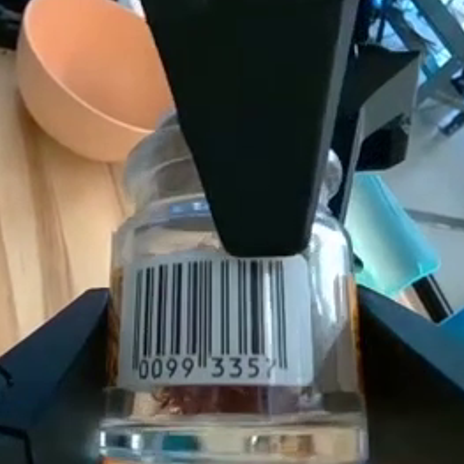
To bring the peach bowl seen at (x=96, y=50) over to the barcode label seen at (x=216, y=321), does the robot need to move it down or up in the image?
Down.

Moving the peach bowl seen at (x=96, y=50) toward the barcode label seen at (x=216, y=321): is that a move to the left or to the right in this view?
Right.

Relative to the barcode label seen at (x=216, y=321), is the peach bowl seen at (x=96, y=50) farther from or closer to the camera?
Farther.

Is the barcode label seen at (x=216, y=321) slimmer than 0.03 m? Yes or no?
Yes.

